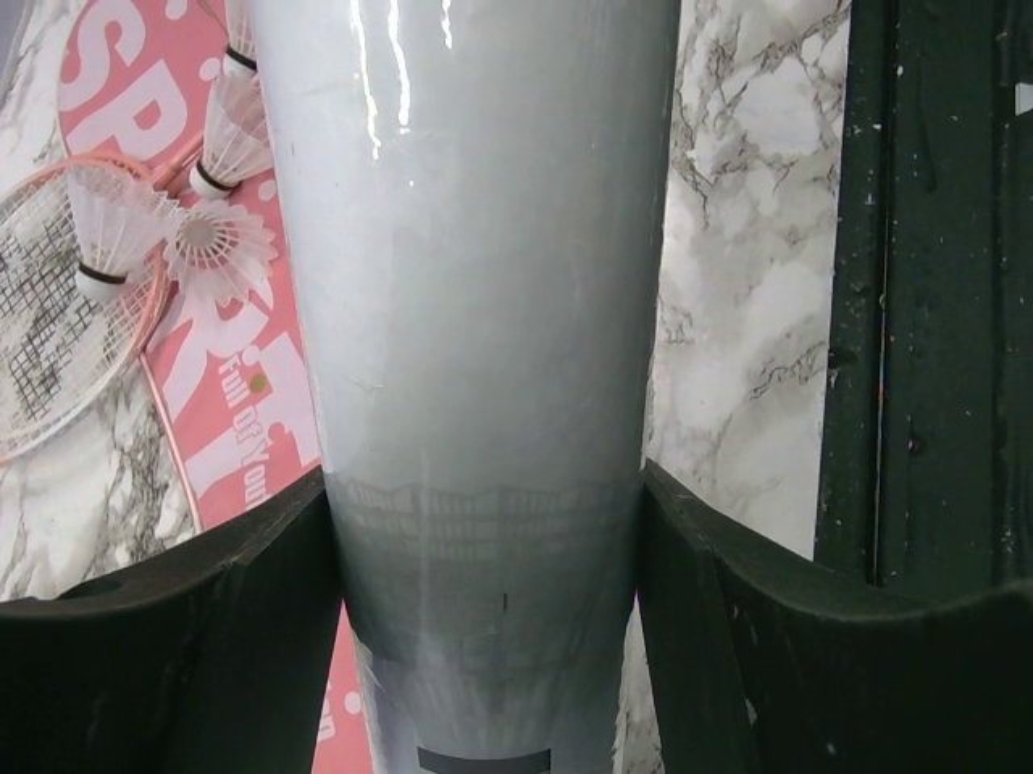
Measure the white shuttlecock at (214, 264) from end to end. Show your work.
Real span ~ 6.7 cm
Endpoints: (197, 297), (245, 208)
Apparent span = sqrt((245 - 197)**2 + (297 - 208)**2) = 101 px
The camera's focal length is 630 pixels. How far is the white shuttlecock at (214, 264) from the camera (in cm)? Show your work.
Depth = focal length * real span / apparent span = 630 * 6.7 / 101 = 41.8 cm
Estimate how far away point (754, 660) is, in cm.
6.9
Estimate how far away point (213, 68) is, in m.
0.462
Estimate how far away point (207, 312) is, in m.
0.405
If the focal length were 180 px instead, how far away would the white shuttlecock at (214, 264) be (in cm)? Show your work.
Depth = focal length * real span / apparent span = 180 * 6.7 / 101 = 11.9 cm
